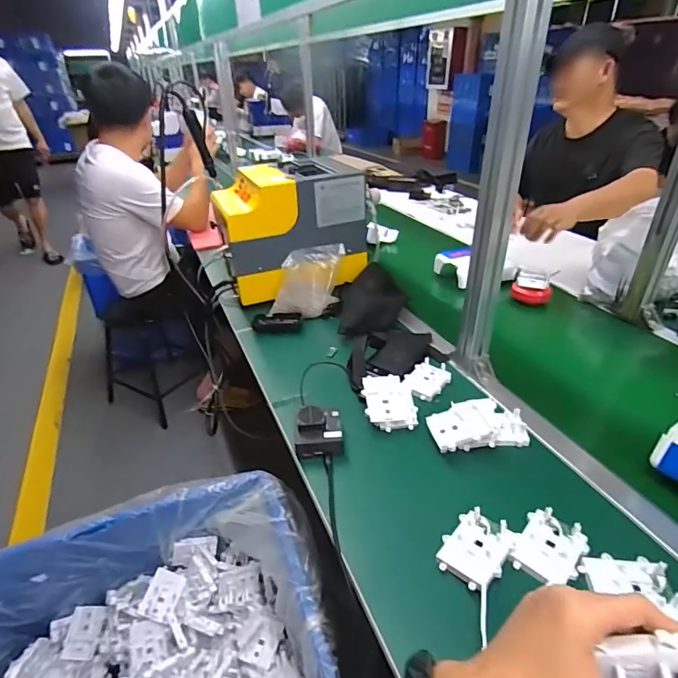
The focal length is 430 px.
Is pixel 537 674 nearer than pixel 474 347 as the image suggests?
Yes

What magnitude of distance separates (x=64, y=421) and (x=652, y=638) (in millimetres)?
1958

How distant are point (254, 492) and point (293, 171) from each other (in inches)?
27.18

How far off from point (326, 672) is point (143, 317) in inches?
57.76

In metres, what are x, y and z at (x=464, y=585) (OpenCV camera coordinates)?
(0.137, 0.269, 0.475)

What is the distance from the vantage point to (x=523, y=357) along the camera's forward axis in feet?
3.572

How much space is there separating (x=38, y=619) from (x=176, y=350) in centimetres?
138.3

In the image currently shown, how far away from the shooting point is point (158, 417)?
1728 mm

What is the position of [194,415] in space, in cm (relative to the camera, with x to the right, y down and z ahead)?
(-56.1, 29.7, 168.4)

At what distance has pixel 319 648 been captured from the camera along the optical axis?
58.6 centimetres

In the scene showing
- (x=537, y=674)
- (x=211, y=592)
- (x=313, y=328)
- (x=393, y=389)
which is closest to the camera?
(x=537, y=674)

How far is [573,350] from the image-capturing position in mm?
1018

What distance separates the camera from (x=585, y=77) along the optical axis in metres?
1.238

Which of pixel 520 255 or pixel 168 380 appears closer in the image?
pixel 520 255

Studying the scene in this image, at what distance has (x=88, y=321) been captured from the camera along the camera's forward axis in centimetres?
234.8

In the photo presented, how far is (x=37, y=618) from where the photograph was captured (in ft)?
2.436

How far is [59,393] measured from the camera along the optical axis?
1.873m

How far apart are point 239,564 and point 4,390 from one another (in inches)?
72.45

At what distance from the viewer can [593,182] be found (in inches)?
53.15

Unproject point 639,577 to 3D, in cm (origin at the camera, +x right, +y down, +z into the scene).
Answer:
(32.4, 25.7, 46.9)

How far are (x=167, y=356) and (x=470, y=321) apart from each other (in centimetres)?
164.3

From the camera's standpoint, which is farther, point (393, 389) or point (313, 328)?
point (313, 328)

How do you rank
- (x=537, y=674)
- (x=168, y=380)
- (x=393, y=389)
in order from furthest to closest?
(x=168, y=380)
(x=393, y=389)
(x=537, y=674)
